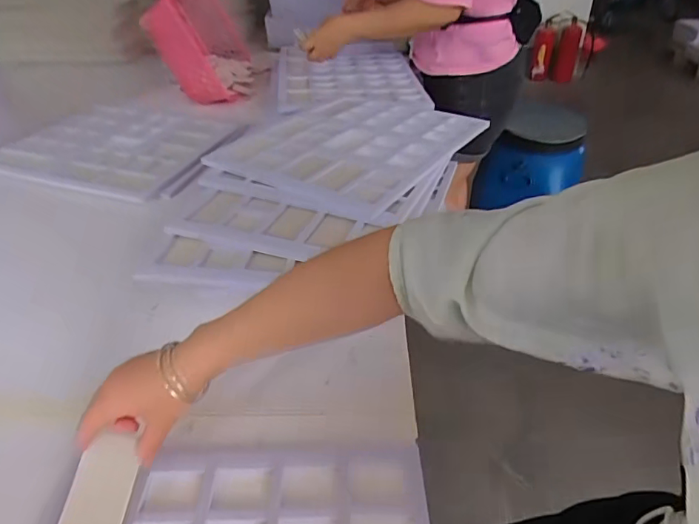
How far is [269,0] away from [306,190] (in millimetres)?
1414

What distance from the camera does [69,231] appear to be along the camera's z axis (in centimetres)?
89.4

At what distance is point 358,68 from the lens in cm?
136.1

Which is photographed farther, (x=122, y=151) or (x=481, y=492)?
(x=481, y=492)

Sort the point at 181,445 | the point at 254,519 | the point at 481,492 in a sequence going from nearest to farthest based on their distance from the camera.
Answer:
the point at 254,519 < the point at 181,445 < the point at 481,492

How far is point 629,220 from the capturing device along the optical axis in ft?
0.773

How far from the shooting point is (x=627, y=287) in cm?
24.8

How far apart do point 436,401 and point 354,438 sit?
0.964 m

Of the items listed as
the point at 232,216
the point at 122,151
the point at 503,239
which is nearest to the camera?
the point at 503,239

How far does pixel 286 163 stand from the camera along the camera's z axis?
0.855 metres

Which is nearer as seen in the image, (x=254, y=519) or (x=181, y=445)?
(x=254, y=519)

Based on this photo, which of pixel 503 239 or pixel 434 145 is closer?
pixel 503 239

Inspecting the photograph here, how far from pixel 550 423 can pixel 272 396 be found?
3.531ft

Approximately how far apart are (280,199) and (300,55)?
769mm

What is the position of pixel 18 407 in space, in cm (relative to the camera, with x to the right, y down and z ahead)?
(-36.0, 15.8, 55.8)

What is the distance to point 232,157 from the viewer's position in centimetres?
87.1

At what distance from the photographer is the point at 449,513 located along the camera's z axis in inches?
50.75

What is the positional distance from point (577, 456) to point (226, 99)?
4.302 feet

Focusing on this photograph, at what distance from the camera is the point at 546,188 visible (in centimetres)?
176.5

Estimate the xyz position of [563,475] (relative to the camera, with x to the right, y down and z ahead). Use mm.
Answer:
(545, 545, 1308)

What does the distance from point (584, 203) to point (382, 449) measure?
348mm

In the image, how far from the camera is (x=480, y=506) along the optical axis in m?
1.294

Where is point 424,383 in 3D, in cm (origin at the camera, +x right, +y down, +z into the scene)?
(20.9, 33.7, 142.7)
